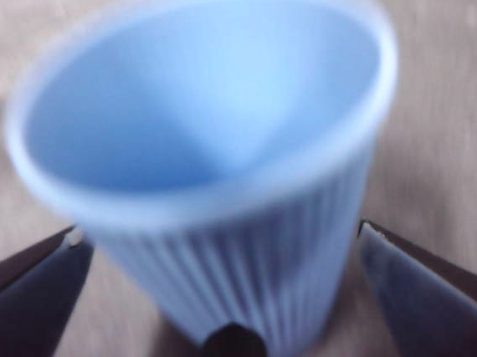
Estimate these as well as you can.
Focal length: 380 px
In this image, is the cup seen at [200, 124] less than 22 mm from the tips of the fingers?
no
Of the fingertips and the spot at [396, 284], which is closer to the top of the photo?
the fingertips
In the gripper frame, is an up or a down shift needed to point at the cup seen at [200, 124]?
up
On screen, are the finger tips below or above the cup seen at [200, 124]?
below
